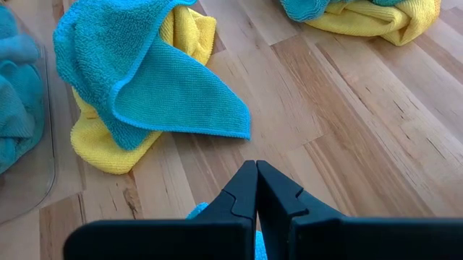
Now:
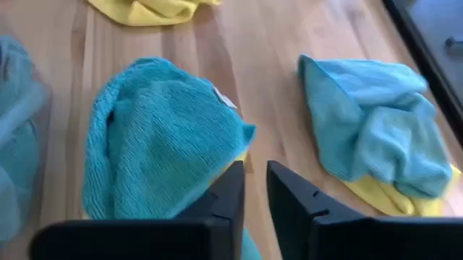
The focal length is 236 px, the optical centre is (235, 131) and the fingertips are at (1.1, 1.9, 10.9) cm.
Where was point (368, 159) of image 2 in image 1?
out of view
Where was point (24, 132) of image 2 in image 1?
[25, 68]
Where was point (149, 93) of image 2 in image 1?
out of view
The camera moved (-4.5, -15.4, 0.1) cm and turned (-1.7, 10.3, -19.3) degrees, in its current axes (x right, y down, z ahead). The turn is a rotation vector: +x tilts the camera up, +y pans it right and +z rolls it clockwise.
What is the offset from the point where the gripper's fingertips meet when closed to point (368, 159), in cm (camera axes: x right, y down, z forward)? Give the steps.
Same point in image 1: out of view, so can't triangulate
Depth by eye ≈ 23.3 cm
Right of the camera ≈ 13.3 cm
Down from the camera ≈ 2.8 cm
From the fingertips = (right, down, depth) − fingertips = (13.3, 2.8, 23.3) − (1.1, 1.9, 10.9) = (12.2, 0.9, 12.4) cm
Between the fingers? no
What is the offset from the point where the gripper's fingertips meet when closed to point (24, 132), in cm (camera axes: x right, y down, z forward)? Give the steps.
Same point in image 1: (25, 68)
Lens distortion: small
With the camera's turn undone = (25, 68) rotated by (1.7, -10.3, 19.3) degrees = (-25, -41)
Disparity in y = -41 − 132 = -173 px
Pixels from centre = -41 − 131 = -172 px
Depth = (focal length × move down − pixels from centre × move ahead) ÷ disparity = (236 × (-15.4) − (-172) × 0.1) ÷ (-173) = (-3634.4 − (-17.2)) ÷ (-173) = -3617.2 ÷ (-173) = 20.9 cm
Right of the camera ≈ -18.9 cm
Down from the camera ≈ 0.1 cm
From the fingertips = (right, down, depth) − fingertips = (-18.9, 0.1, 20.9) − (1.1, 1.9, 10.9) = (-20.0, -1.8, 10.0) cm
Between the fingers? no
